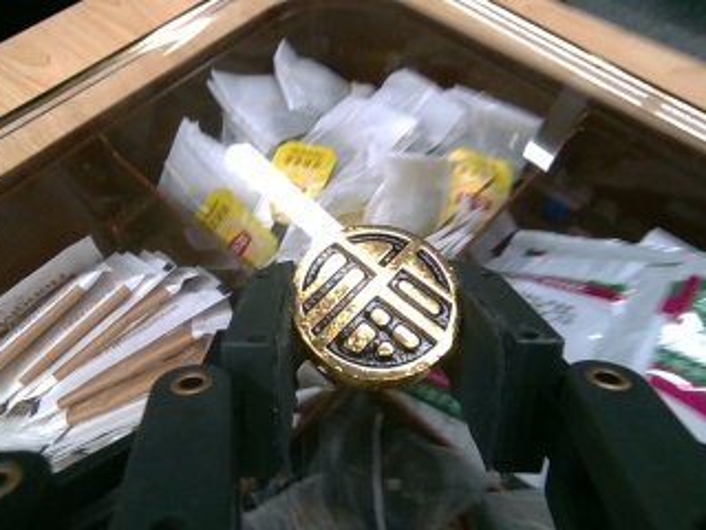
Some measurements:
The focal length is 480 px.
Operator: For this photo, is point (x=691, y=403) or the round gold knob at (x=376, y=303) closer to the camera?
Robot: Pretty sure it's the round gold knob at (x=376, y=303).
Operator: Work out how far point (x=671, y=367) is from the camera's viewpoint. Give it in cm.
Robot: Approximately 14.2cm.
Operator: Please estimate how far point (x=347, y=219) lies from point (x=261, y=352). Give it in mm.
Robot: Straight line: 92mm.
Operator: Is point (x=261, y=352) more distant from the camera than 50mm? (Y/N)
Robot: Y
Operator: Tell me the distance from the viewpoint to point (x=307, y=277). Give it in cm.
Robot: It's about 9.8cm away.
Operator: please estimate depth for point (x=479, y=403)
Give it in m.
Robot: Point (x=479, y=403) sits about 0.084m away.
